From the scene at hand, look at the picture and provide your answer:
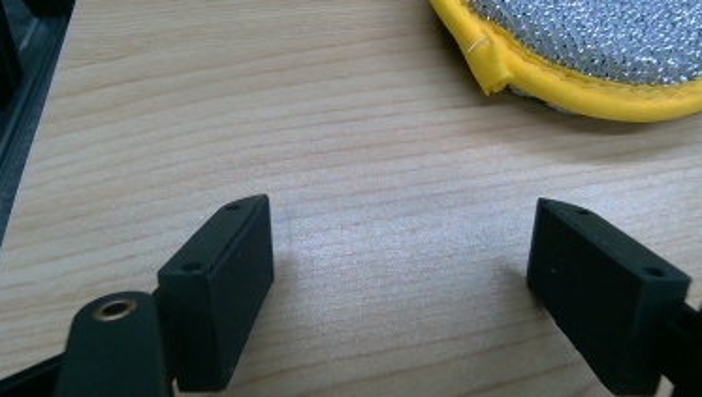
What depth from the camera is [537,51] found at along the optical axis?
0.379ft

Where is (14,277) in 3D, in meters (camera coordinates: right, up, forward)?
(-0.088, -0.021, 0.109)

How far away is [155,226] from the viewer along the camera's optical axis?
0.116 m

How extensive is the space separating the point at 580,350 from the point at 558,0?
0.324 feet

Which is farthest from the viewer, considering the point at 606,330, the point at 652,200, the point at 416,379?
the point at 652,200

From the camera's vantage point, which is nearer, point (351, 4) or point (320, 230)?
point (320, 230)

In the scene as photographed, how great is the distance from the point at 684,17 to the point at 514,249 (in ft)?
0.272

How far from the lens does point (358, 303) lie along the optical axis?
0.105 m

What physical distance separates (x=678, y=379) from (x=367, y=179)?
0.275ft

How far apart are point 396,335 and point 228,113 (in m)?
0.088

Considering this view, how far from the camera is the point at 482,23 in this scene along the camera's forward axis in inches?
4.80

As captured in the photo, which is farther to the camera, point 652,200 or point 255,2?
point 255,2

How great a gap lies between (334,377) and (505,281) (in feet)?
0.165

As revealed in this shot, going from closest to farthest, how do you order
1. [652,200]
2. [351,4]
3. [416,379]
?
[416,379], [652,200], [351,4]

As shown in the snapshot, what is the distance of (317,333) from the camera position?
0.332 feet

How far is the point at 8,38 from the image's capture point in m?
1.048

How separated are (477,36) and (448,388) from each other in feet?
0.320

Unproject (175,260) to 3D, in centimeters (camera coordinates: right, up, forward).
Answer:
(-2.8, -1.0, 6.7)

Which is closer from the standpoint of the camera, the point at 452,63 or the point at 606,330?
the point at 606,330

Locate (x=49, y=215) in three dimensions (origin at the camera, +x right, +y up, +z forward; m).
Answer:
(-0.085, -0.005, 0.118)

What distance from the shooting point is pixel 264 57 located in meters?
0.148

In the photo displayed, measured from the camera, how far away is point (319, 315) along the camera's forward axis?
4.07 inches

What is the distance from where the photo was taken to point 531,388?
0.094 metres
